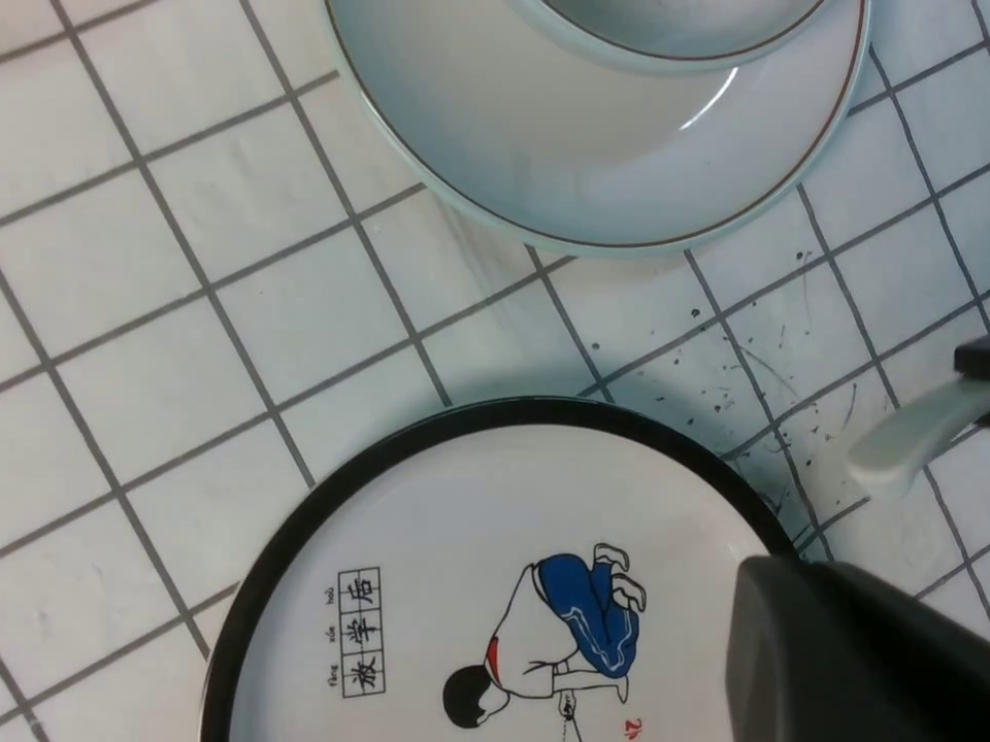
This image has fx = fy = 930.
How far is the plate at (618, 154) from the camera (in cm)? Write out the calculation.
True size ≈ 14.5 cm
Opposite edges: (380, 127), (834, 127)
Size in pixels = 834 − 380 = 454 px
Distance from the camera = focal length × true size ÷ size in pixels = 930 × 14.5 ÷ 454 = 29.7 cm
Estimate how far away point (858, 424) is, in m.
0.32
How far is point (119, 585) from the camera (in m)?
0.26
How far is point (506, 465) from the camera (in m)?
0.28
